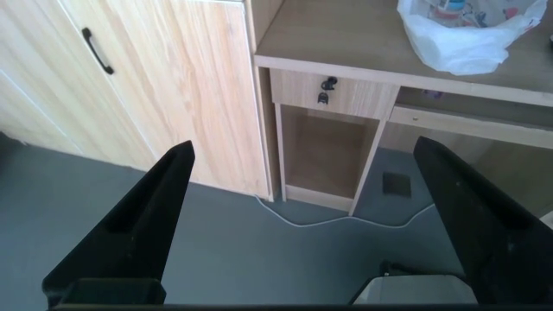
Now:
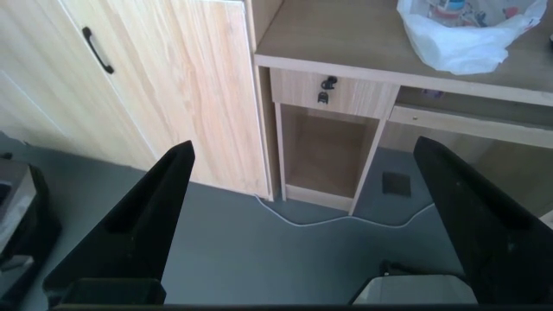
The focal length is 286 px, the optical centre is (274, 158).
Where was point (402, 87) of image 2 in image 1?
[402, 88]
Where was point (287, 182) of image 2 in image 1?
[287, 183]
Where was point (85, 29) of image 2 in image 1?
[84, 30]
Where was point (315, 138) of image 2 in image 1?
[315, 139]
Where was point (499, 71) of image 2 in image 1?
[499, 71]
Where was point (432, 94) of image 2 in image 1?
[432, 95]
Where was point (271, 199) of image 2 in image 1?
[271, 200]
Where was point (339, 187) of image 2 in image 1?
[339, 188]
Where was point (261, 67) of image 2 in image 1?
[261, 68]
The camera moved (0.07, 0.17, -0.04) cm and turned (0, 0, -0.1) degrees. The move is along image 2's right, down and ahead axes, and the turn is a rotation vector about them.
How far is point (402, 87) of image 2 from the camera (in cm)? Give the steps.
In image 1: (402, 88)
Lens distortion: small
Without the rotation = (402, 88) rotated by (0, 0, 0.1) degrees = (402, 88)
Disparity in y = 88 − 87 = 1 px, too small to triangulate
Estimated depth ≈ 64.9 cm
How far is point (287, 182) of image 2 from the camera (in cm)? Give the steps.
In image 1: (287, 183)
Lens distortion: small
Without the rotation = (287, 183) rotated by (0, 0, 0.1) degrees = (287, 183)
Disparity in y = 183 − 182 = 1 px, too small to triangulate
Estimated depth ≈ 101.0 cm
